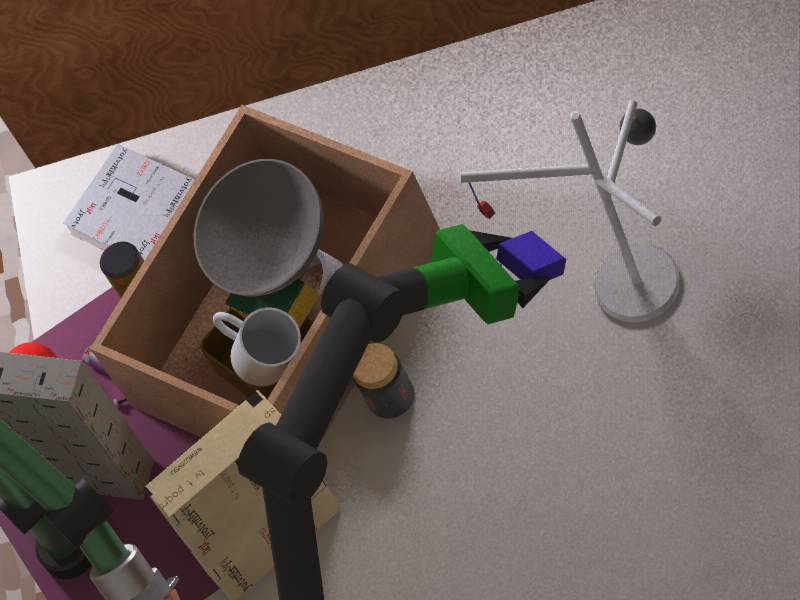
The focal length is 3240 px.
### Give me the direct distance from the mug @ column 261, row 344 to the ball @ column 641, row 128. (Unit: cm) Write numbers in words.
fifty-five centimetres

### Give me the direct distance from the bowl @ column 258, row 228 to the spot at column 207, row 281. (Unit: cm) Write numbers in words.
fifteen centimetres

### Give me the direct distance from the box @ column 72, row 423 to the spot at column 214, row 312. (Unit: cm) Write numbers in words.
thirty-five centimetres

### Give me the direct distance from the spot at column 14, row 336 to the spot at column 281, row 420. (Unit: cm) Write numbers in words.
one hundred sixty-three centimetres

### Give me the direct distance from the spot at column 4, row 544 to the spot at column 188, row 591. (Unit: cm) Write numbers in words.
ninety-three centimetres

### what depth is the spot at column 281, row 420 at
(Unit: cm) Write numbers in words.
three hundred fifty-two centimetres

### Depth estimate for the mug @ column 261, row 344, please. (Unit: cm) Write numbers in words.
four hundred five centimetres

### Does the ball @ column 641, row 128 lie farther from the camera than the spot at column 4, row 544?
nope

